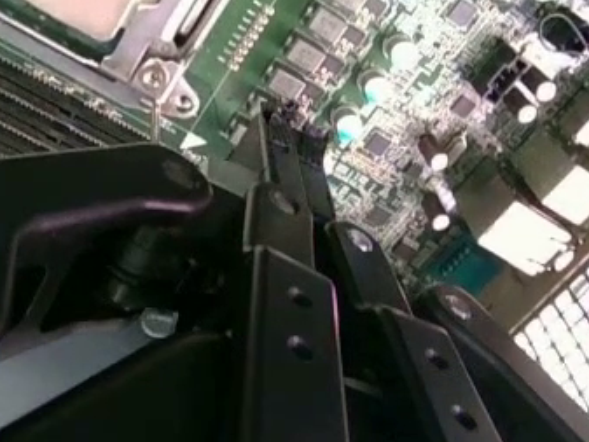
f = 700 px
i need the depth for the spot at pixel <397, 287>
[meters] About 0.123 meters.
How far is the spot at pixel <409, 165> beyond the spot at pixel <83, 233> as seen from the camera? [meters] I'd say 0.129 meters.
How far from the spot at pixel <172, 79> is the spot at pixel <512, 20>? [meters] roughly 0.099 meters
